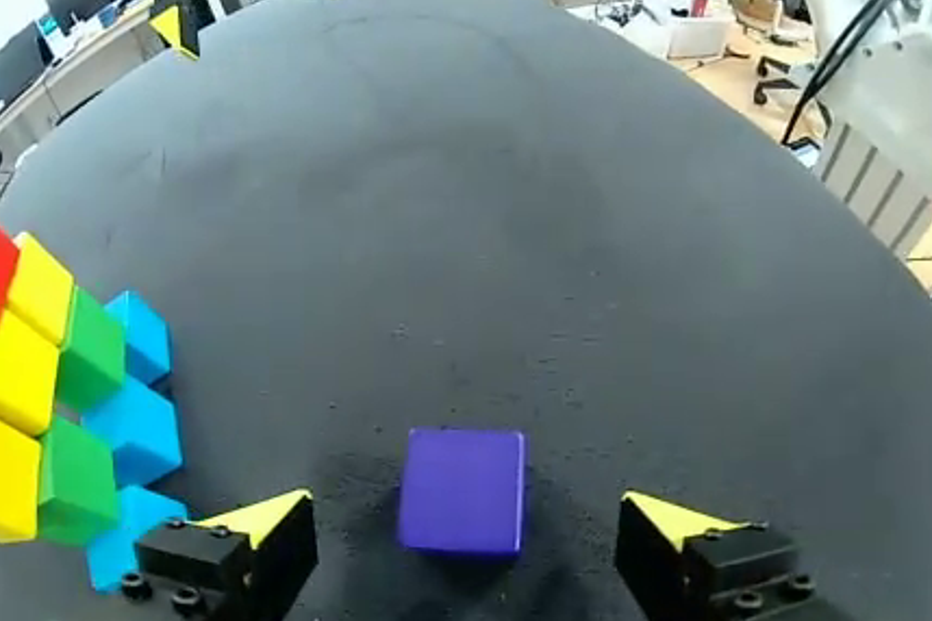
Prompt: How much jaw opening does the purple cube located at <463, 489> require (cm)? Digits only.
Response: 3.0

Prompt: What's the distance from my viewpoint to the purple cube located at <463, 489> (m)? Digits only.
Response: 0.104

